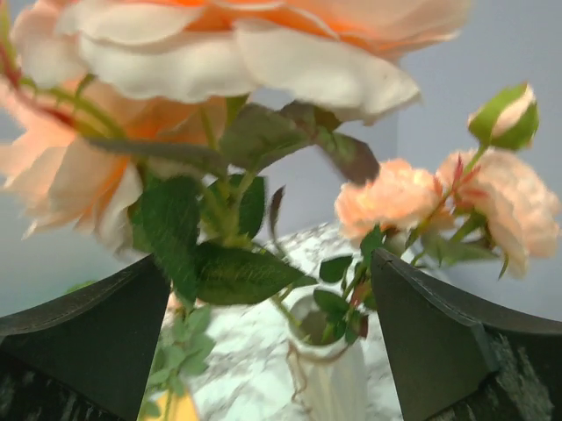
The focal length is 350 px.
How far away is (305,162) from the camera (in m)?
0.662

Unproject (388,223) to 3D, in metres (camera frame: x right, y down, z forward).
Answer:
(0.061, 0.006, 0.199)

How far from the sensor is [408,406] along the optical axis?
0.342ft

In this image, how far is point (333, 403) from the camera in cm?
36.8

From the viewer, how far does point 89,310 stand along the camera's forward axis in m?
0.086

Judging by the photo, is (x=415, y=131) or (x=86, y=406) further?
(x=415, y=131)

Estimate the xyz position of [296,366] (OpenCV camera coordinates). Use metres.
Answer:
(0.013, 0.153, 0.342)

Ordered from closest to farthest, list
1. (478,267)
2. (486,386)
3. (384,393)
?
(486,386)
(384,393)
(478,267)

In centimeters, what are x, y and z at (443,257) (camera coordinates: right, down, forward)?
(9.1, 2.5, 19.4)

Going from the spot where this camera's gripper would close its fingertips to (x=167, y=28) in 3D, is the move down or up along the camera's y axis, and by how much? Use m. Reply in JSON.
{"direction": "up", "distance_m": 0.064}

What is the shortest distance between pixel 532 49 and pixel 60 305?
444mm

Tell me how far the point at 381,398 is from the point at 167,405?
1.058ft

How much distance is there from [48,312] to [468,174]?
0.186 metres

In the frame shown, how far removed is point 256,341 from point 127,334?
1.671 ft

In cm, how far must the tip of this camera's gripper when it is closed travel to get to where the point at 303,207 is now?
58.2

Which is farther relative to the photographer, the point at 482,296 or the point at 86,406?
the point at 482,296

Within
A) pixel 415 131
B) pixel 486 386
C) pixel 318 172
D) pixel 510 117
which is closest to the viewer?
pixel 486 386

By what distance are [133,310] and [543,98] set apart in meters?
0.422

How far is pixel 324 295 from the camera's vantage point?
0.929 feet

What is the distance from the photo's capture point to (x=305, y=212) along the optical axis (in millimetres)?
738

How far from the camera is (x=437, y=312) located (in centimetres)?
8.4

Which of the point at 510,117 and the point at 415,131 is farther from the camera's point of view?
the point at 415,131

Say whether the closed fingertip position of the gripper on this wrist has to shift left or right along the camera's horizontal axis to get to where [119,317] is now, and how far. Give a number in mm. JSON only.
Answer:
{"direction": "left", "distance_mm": 43}

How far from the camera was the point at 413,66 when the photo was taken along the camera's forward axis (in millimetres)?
550

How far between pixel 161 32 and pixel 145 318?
3.59 inches

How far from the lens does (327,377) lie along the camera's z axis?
1.087ft

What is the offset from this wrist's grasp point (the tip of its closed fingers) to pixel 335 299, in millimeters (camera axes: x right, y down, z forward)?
(48, 52, 134)
